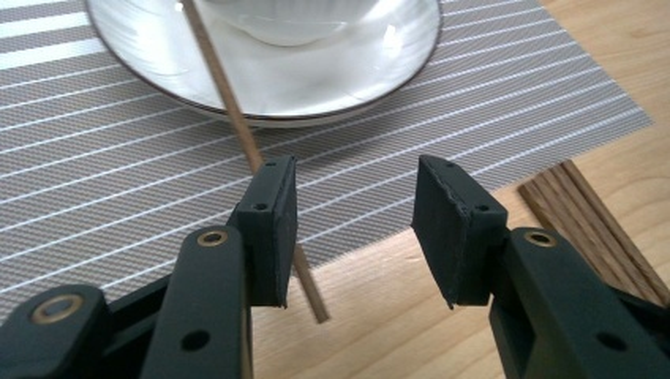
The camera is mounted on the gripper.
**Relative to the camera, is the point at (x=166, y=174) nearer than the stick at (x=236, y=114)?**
no

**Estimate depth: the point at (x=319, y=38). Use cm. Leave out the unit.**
19

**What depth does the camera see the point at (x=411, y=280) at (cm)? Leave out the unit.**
15

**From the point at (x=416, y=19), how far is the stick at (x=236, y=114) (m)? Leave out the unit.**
0.13

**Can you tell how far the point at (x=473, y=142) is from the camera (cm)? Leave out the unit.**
19

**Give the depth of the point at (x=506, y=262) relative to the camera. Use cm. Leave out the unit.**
7

